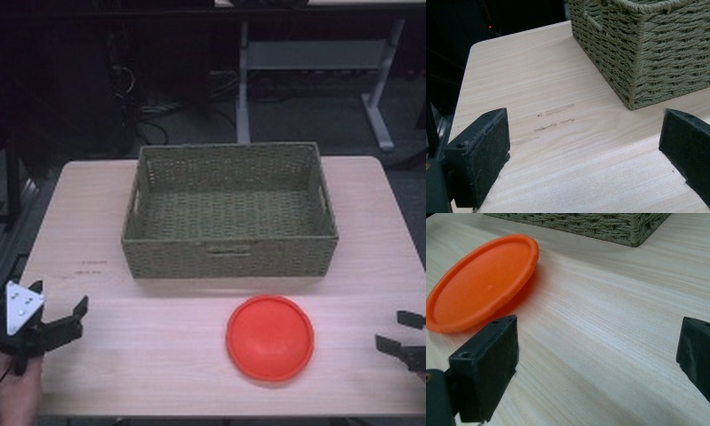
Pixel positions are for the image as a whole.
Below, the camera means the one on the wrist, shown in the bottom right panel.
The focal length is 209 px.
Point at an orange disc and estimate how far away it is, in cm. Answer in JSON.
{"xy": [482, 282], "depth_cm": 25.7}
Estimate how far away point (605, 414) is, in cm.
12.8
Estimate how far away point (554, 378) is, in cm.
15.3
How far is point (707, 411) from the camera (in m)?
0.115
